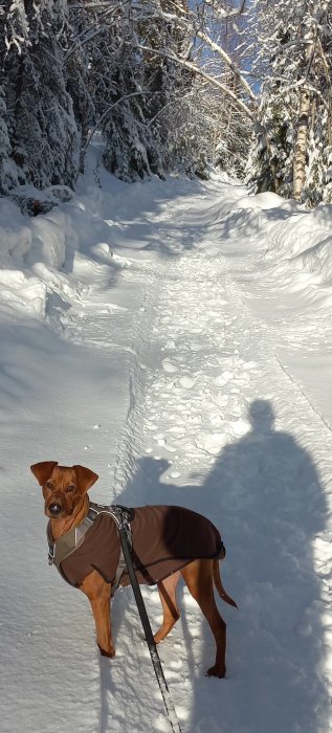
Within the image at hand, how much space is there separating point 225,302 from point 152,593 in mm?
6762

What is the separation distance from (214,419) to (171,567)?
2918mm

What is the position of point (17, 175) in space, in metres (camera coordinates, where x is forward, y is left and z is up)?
(13.28, 3.99, 5.12)

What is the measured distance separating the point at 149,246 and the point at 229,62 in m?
7.75

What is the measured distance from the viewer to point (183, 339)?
768cm

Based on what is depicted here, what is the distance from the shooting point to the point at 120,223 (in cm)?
1853

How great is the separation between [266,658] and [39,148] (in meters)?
16.4

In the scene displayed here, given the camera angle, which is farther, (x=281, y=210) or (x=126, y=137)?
(x=126, y=137)

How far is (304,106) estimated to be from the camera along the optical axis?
14.6 m

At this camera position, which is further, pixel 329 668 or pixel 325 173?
pixel 325 173

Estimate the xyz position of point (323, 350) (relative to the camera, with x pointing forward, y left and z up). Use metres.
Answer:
(6.86, -2.17, 0.22)

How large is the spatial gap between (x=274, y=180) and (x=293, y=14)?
1919 centimetres

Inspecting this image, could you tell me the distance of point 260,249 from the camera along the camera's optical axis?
1423cm

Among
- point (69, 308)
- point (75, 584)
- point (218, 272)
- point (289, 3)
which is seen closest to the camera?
point (75, 584)

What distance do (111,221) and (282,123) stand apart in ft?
29.2

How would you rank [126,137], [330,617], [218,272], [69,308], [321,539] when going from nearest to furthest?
1. [330,617]
2. [321,539]
3. [69,308]
4. [218,272]
5. [126,137]

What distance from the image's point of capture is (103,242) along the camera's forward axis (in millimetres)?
14031

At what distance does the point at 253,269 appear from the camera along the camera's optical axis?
11992mm

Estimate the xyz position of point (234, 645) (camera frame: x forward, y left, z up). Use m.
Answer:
(2.91, -0.40, -1.64)

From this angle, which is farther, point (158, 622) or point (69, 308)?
point (69, 308)

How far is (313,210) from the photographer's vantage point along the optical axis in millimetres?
13180

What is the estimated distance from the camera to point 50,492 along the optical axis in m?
2.43

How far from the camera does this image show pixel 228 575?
3.42 meters
